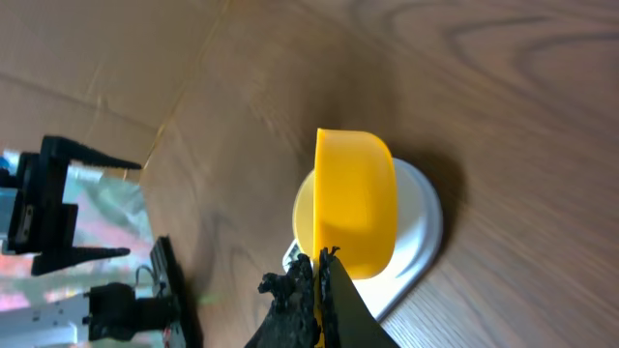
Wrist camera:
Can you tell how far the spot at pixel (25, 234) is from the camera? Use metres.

about 0.30 metres

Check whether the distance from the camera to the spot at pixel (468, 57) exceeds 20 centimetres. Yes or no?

yes

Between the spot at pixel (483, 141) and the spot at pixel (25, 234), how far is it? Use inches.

about 18 inches

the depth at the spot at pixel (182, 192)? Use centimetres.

about 77 centimetres

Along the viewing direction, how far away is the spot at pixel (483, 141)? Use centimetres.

about 32 centimetres

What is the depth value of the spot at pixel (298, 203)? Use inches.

about 15 inches

